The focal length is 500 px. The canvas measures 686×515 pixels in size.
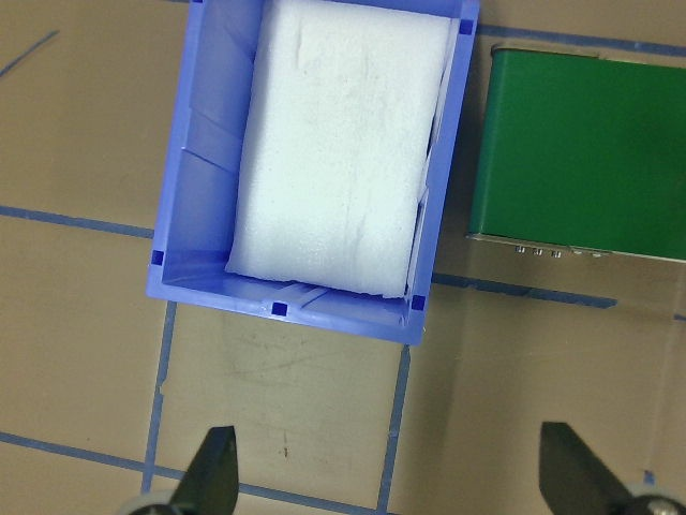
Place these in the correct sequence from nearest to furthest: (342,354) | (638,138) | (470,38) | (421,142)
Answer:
1. (470,38)
2. (638,138)
3. (421,142)
4. (342,354)

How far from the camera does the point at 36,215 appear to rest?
1.691ft

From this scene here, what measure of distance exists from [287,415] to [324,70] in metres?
0.333

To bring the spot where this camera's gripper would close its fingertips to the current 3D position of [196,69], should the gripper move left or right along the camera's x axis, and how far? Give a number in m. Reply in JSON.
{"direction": "left", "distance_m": 0.122}

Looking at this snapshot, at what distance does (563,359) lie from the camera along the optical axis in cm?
46.3

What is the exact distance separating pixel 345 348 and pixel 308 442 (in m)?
0.102

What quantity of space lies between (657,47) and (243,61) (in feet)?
1.232

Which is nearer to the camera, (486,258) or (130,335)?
(486,258)

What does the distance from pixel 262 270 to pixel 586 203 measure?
0.282 meters

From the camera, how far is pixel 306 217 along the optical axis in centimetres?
45.4

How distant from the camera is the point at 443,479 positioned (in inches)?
18.82

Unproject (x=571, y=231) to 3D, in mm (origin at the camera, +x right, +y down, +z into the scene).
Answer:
(178, -20, 393)

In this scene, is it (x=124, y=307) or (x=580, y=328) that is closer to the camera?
(x=580, y=328)

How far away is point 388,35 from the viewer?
1.463 ft

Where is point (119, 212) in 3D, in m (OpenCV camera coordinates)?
(-0.233, -0.044, 0.506)

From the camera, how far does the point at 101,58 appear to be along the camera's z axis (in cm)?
50.4

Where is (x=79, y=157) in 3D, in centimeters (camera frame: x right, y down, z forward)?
(-27.5, -10.2, 50.9)

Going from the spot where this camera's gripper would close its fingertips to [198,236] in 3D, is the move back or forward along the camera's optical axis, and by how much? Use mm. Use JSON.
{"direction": "forward", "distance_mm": 249}

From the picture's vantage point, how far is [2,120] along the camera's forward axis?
0.517 meters

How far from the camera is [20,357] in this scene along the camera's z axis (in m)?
0.521

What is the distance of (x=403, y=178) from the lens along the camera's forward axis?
1.460 feet

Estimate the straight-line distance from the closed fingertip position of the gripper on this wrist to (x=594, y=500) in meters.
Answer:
0.065

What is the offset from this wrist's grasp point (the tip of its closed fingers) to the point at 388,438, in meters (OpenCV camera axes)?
(0.028, 0.118, 0.322)

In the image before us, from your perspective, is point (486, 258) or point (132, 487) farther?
point (132, 487)

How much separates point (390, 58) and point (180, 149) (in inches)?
8.16

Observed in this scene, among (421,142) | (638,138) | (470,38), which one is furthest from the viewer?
(421,142)

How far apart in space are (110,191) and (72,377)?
7.78 inches
